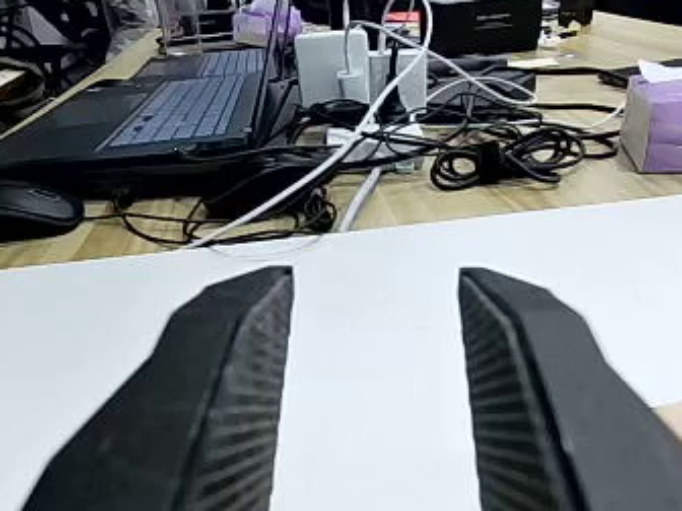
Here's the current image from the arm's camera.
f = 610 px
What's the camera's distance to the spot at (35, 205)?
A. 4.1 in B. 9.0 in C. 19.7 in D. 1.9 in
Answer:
C.
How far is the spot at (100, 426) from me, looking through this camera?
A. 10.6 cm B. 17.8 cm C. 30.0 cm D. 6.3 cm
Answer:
D.
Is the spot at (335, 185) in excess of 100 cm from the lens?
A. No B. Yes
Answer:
A.
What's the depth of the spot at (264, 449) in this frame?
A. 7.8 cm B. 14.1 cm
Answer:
A.
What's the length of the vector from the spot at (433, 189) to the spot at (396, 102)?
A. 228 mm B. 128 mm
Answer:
B.
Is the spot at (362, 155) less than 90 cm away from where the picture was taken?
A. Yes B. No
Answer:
A.
